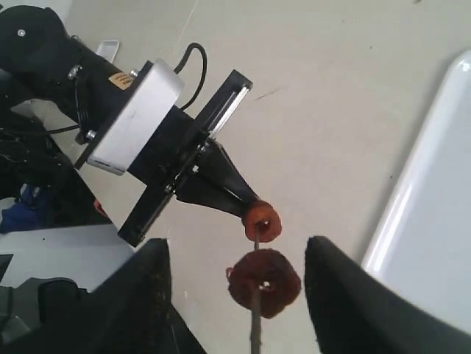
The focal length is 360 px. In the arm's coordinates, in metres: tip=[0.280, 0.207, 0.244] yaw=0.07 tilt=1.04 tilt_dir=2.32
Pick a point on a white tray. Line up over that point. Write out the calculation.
White tray: at (419, 251)
Going straight down, the gripper lands at: (282, 270)
Offset right in the image: about -0.033 m, after correcting for the viewing angle (in raw pixels, the point is right of the landing spot)
Offset up in the image: about 0.037 m
Image right, in the arm's axes = (cos(yaw), sin(yaw)) = (cos(0.07), sin(0.07)) = (0.998, 0.070)
Image up, in the arm's axes = (-sin(yaw), cos(yaw)) = (-0.070, 0.998)
Move = offset right * image right + offset up * image up = -0.033 * (0.998, 0.070) + 0.037 * (-0.070, 0.998) = (-0.036, 0.035) m
Goal = tip + move = (0.280, 0.207) + (-0.036, 0.035) = (0.244, 0.242) m
Distance to move = sqrt((-0.036)^2 + 0.035^2) = 0.050 m
Lined up before moving (within 0.02 m)? 0.050 >= 0.02, so no
